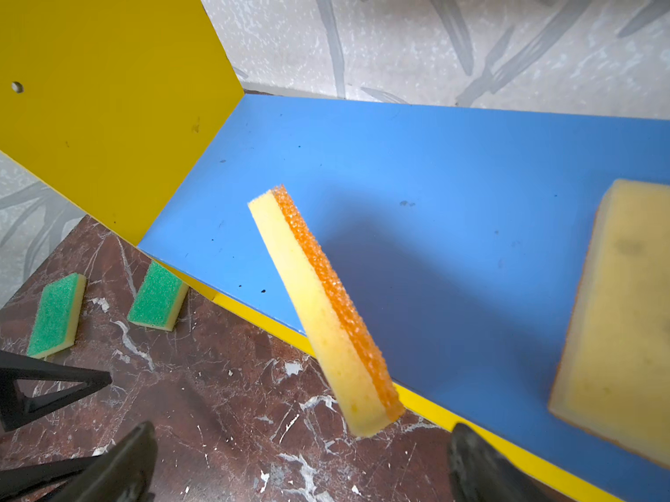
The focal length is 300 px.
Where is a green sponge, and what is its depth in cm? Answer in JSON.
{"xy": [157, 303], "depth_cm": 40.9}
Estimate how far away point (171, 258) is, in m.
0.262
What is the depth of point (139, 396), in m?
0.378
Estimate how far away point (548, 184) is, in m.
0.183
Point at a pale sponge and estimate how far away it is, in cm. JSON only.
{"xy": [642, 387], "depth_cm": 11.5}
